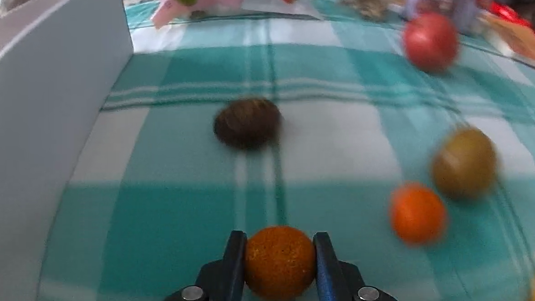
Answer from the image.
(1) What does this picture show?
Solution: A gripper holds a small round orange item above a checked cloth with several fruit-like items spread across it.
(2) The green-brown fruit @ (464, 162) and the red apple @ (431, 42): which one is nearer to the camera?
Solution: The green-brown fruit
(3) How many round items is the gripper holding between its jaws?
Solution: One
(4) For my lab report, what is the width of the dark brown fruit @ (247, 122) in m?
Solution: 0.043 m
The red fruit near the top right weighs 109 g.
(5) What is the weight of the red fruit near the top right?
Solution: 109 g
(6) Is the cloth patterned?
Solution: Yes, it is.
